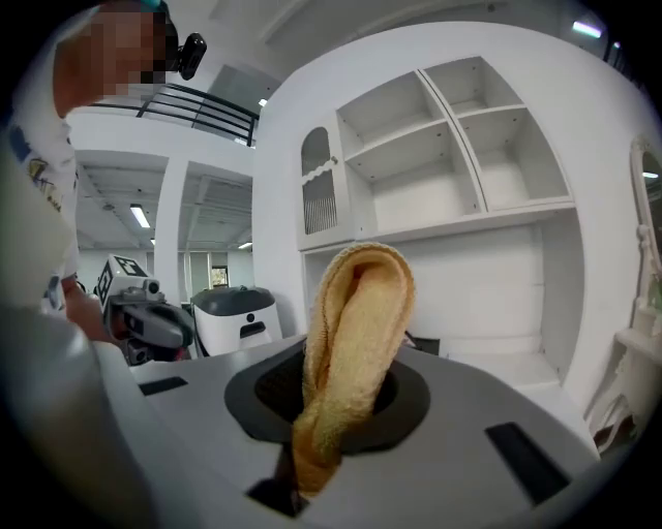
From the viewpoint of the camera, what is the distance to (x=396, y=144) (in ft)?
1.485

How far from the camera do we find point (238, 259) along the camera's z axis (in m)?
5.478

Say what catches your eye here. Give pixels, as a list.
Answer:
- yellow cloth (357, 311)

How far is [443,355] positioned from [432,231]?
1.731ft

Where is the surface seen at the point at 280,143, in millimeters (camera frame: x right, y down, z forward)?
(-486, -1167, 1300)

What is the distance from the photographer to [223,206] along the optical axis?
2.530 m

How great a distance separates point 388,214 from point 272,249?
40.92 inches

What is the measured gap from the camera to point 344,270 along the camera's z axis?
0.081 metres

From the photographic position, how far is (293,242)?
3.826 ft

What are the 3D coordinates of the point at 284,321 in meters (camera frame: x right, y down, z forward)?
(-0.382, 0.521, 1.256)

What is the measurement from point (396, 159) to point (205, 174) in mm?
2027

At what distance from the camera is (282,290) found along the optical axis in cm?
126.0

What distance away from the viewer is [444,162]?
1.689 feet

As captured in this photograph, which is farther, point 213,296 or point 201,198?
point 201,198

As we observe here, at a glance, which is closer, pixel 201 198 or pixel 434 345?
pixel 434 345

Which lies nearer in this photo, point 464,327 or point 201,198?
point 464,327

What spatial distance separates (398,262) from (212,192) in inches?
116.45

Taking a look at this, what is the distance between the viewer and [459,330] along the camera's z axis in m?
0.497
